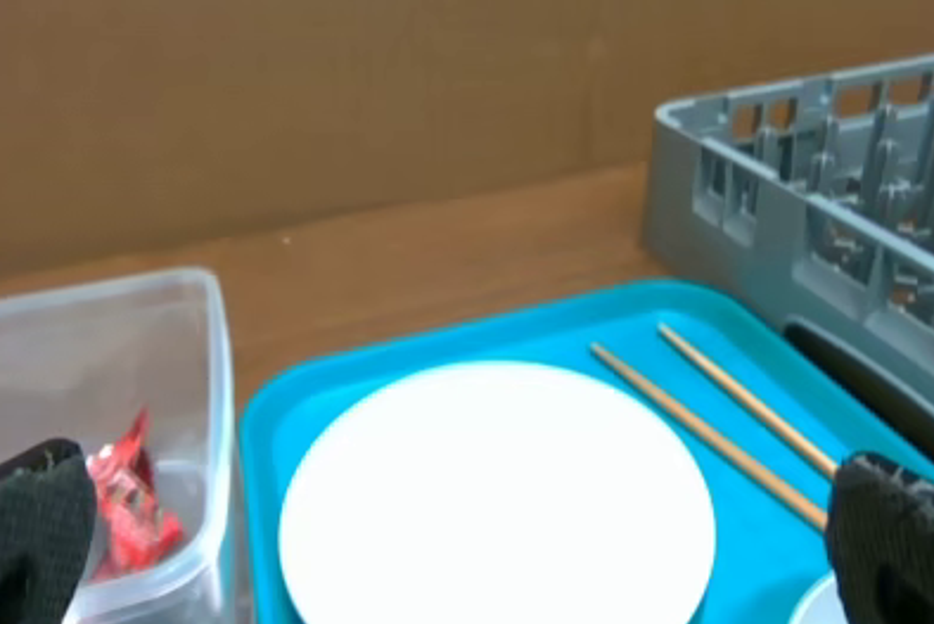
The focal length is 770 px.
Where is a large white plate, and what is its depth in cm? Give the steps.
Location: (501, 513)
Opposite edges: (285, 499), (709, 499)
Apparent size = 709 − 285 = 424 px
Physical size ≈ 18.5 cm
Distance from the camera = focal length × physical size ÷ apparent size = 770 × 18.5 ÷ 424 = 33.6 cm
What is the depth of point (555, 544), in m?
0.332
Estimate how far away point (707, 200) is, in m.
0.500
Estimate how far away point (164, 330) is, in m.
0.370
